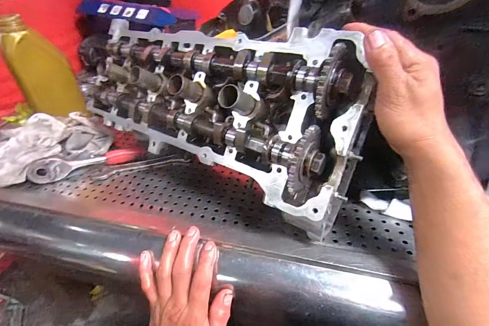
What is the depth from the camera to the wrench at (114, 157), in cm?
46.7
